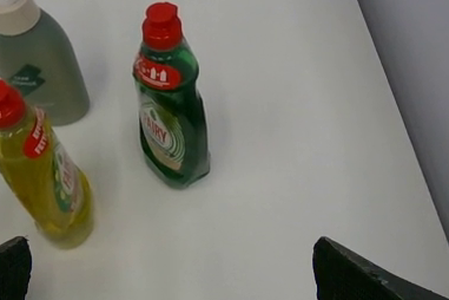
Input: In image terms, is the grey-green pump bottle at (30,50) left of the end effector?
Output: yes
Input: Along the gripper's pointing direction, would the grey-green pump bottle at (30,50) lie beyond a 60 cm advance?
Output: no
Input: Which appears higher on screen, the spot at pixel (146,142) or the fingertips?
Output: the spot at pixel (146,142)
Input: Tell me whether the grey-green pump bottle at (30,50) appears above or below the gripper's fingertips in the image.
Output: above
